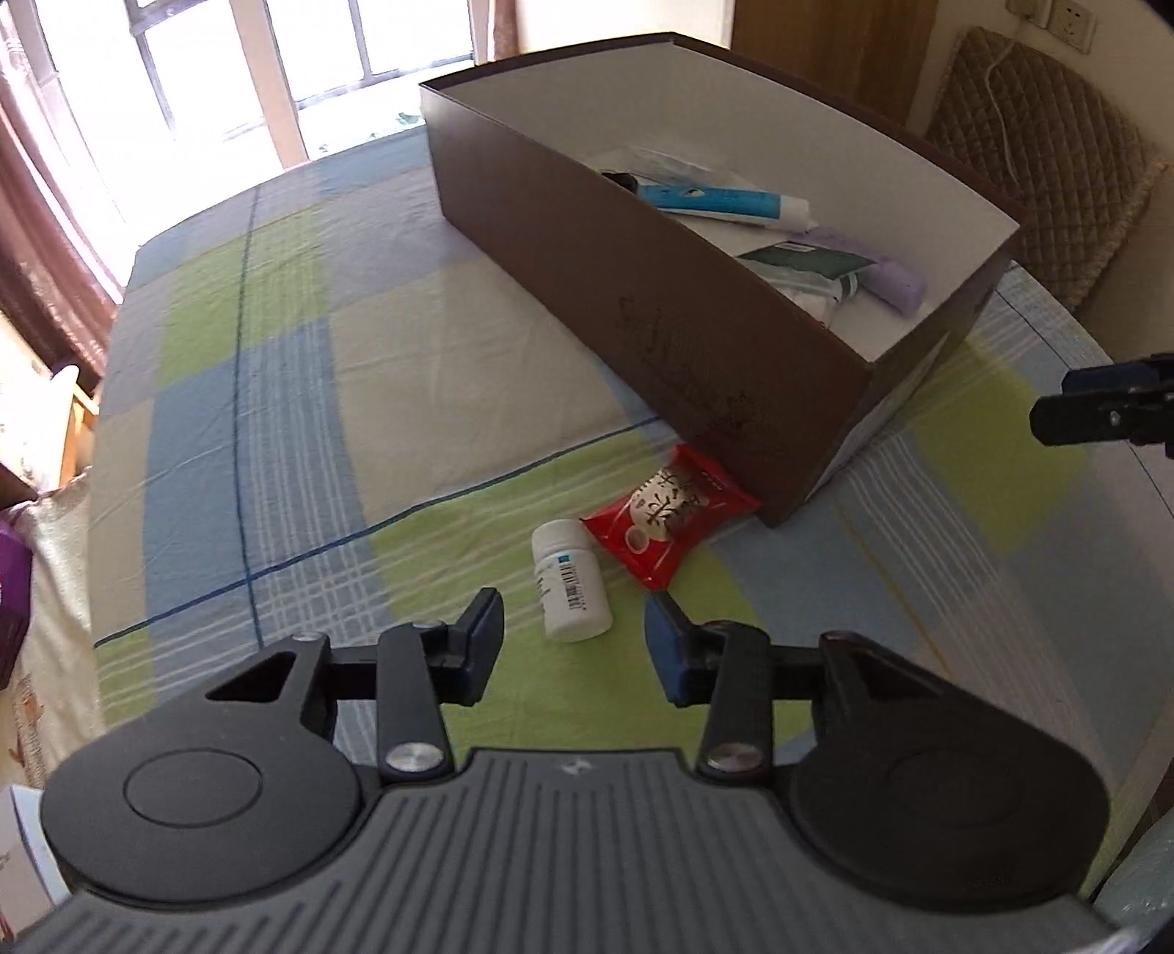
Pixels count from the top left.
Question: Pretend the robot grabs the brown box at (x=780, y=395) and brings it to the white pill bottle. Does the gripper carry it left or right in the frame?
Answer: left

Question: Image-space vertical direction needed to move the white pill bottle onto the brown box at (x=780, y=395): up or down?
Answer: up

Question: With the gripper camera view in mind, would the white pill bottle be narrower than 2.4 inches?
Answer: yes

